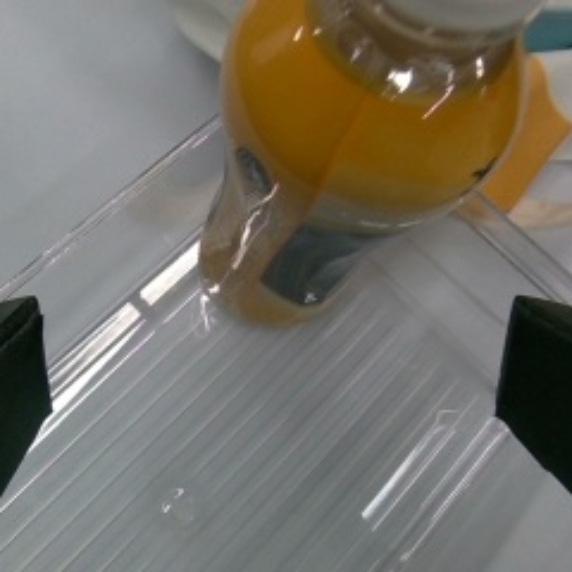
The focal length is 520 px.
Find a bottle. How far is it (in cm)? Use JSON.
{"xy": [365, 132], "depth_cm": 8.3}
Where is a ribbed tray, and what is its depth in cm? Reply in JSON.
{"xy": [289, 465], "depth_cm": 20.1}
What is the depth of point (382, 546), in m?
0.20
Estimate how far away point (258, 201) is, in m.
0.11
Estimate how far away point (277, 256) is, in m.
0.14
